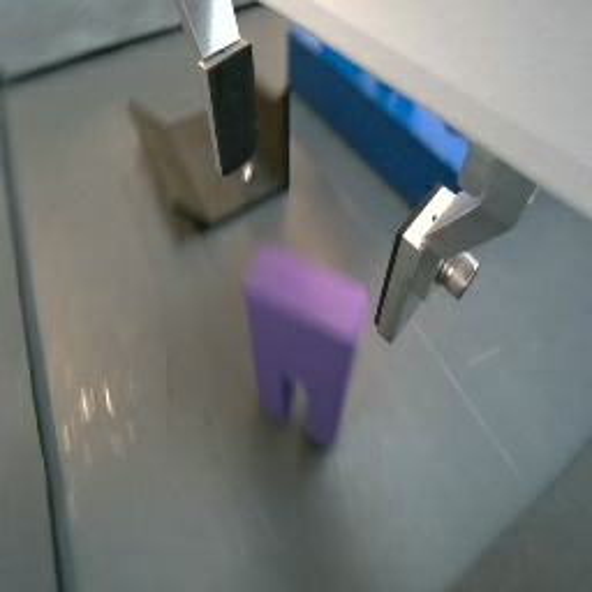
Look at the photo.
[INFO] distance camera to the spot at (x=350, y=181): 33.6 cm
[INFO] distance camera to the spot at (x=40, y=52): 41.6 cm
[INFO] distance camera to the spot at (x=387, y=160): 32.5 cm
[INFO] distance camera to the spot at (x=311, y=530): 20.6 cm
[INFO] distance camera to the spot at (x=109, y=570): 19.7 cm
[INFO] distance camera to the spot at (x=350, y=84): 32.9 cm
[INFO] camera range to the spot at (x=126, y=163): 34.9 cm
